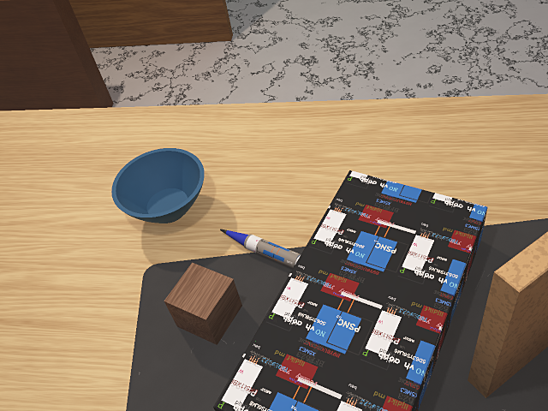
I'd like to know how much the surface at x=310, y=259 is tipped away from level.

Around 0°

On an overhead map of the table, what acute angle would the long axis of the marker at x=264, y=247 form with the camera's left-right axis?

Around 32°

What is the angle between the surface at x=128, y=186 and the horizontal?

Around 60°

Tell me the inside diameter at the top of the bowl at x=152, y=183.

Around 83 millimetres

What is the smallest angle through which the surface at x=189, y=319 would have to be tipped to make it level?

Around 90°

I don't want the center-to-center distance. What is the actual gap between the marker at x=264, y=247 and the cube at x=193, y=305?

Around 50 millimetres

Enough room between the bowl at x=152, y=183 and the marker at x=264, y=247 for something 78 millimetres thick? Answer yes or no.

No

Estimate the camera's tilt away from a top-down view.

Around 42°

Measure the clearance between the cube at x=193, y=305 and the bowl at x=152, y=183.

Around 64 millimetres

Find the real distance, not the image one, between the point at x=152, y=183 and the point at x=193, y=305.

Around 179 millimetres

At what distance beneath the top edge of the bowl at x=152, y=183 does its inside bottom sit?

Around 34 millimetres

